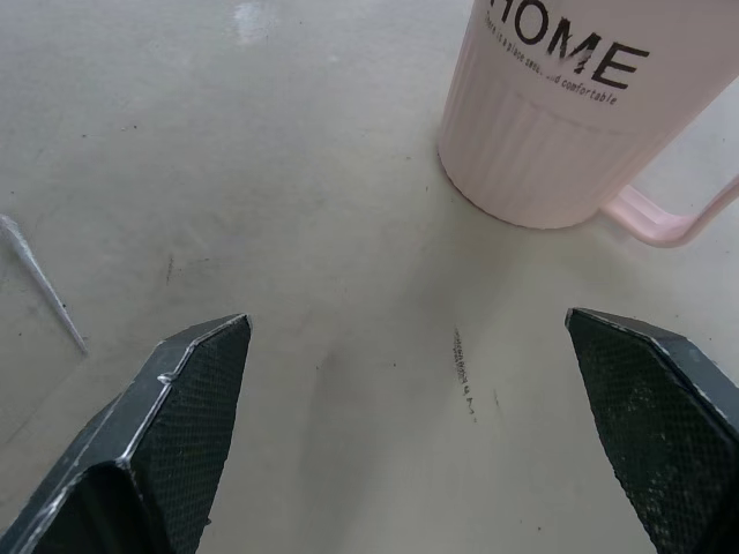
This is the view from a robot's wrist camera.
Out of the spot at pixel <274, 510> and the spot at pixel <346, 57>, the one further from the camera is the spot at pixel <346, 57>.
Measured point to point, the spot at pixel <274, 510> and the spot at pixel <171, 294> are 7.0 cm apart.
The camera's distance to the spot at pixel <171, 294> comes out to 13.9 cm.
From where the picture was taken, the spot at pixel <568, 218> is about 15.9 cm away.
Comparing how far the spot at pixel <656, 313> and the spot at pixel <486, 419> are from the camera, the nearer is the spot at pixel <486, 419>.
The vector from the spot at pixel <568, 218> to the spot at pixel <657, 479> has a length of 10.6 cm.
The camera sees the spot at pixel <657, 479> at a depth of 7.0 cm.
